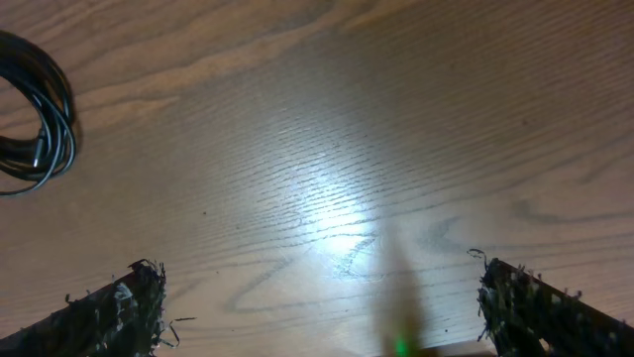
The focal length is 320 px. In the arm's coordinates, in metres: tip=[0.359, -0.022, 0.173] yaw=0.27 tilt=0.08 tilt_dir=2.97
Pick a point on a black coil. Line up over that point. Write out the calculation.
Black coil: at (36, 159)
Where the gripper would land: (331, 133)
Error right in the picture ~ -0.263 m
Error up in the picture ~ -0.027 m
Picture right, in the arm's axes = (cos(yaw), sin(yaw)) = (cos(0.27), sin(0.27)) = (0.964, 0.267)
Picture up, in the arm's axes = (-sin(yaw), cos(yaw)) = (-0.267, 0.964)
Move = error right * picture right + error up * picture up = -0.263 * (0.964, 0.267) + (-0.027) * (-0.267, 0.964) = (-0.246, -0.096) m
Goal = tip + move = (0.359, -0.022) + (-0.246, -0.096) = (0.113, -0.118) m
Length of the move = sqrt((-0.246)**2 + (-0.096)**2) = 0.264 m
Already lined up (within 0.02 m)? 0.264 >= 0.02, so no
